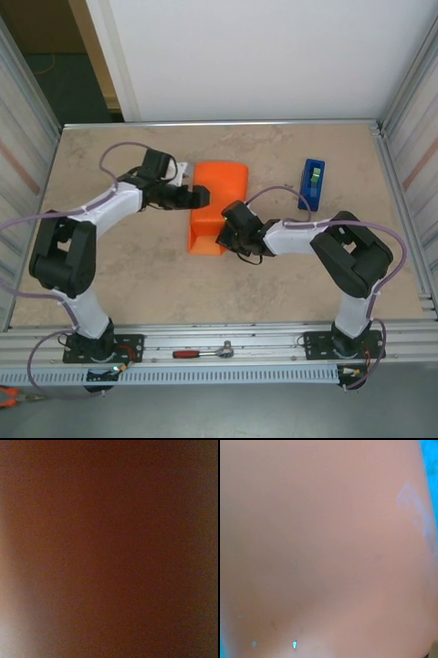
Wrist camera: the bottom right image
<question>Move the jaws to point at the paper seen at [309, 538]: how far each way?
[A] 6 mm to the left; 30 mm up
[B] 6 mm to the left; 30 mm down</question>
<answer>A</answer>
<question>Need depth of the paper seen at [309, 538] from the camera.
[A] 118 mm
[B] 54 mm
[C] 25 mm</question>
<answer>A</answer>
